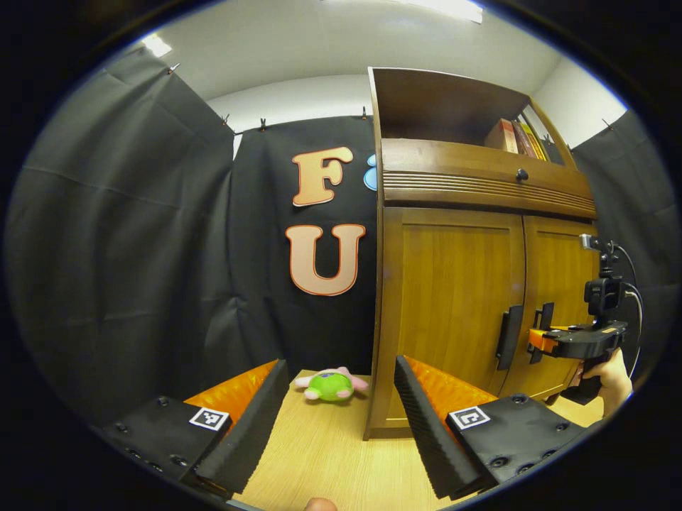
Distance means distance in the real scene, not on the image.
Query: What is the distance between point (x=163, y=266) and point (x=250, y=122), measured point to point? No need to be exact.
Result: 1.10 m
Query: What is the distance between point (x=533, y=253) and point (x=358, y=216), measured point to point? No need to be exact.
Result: 0.68 m
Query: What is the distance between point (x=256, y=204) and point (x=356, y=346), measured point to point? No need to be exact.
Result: 0.83 m
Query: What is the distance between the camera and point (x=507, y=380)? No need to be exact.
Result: 0.31 m
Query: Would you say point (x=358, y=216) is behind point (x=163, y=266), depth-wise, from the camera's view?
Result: Yes
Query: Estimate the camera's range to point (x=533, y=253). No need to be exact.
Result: 0.32 m
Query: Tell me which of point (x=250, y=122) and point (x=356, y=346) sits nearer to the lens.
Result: Point (x=356, y=346)
